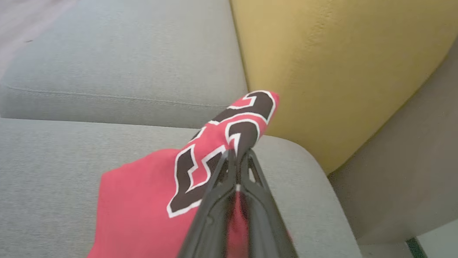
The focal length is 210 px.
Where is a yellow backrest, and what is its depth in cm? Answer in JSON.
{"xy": [327, 42], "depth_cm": 34.9}
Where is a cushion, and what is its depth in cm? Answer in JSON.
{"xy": [22, 181], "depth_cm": 25.2}
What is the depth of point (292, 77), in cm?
40.5
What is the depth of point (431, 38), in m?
0.351
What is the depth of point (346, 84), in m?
0.405
